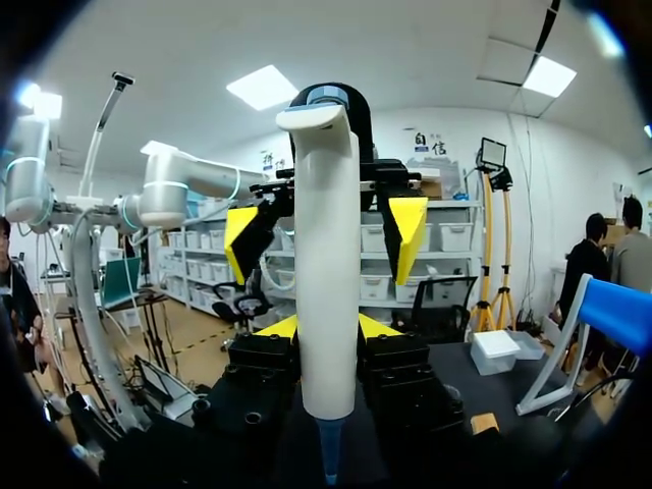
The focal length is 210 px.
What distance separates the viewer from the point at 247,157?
9.578 feet

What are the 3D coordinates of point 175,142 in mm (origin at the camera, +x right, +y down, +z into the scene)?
(-2512, -1568, 2564)

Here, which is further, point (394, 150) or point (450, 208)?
point (394, 150)

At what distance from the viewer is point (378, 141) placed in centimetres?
224.9

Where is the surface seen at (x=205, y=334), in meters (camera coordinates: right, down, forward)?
(-1.442, 1.106, 1.996)

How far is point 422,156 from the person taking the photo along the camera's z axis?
2.083 metres

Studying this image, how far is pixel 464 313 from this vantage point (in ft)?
3.996

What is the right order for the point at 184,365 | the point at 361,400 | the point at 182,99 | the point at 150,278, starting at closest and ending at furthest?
the point at 361,400, the point at 184,365, the point at 182,99, the point at 150,278

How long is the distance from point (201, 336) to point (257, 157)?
98.45 inches

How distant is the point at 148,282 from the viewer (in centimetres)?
356.2

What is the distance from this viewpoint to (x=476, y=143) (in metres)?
1.848

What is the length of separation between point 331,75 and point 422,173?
1269mm

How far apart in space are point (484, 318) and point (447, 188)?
134.7cm

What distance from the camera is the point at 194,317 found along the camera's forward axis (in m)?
2.453

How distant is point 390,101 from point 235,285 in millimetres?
2620

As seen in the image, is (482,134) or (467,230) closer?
(467,230)

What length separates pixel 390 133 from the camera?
2.198 meters
